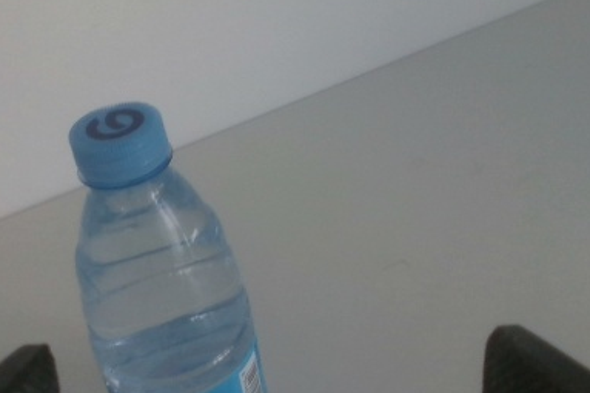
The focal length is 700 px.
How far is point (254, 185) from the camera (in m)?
0.487
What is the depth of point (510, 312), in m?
0.360
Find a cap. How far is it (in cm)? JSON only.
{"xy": [119, 139], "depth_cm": 22.9}
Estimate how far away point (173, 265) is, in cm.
25.2
